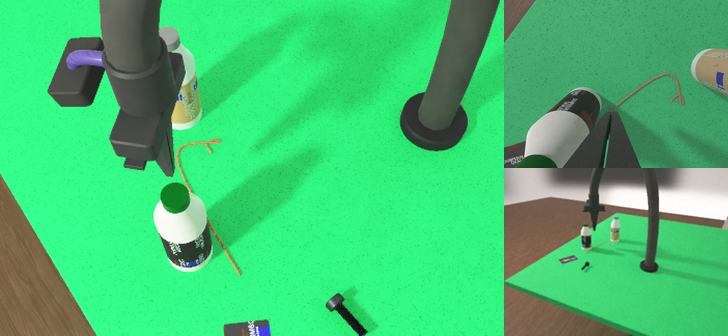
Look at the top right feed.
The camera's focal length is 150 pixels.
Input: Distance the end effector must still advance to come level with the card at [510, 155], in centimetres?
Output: 10.0 cm or so.
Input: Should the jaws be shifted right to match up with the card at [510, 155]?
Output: Nope.
